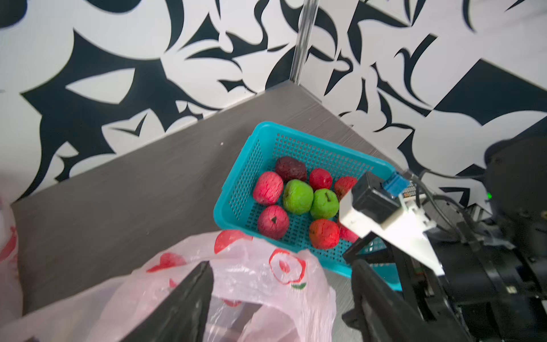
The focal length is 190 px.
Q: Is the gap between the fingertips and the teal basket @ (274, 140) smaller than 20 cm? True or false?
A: False
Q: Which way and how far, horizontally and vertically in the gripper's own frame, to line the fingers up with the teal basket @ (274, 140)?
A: Left by 0.4 cm, down by 7.7 cm
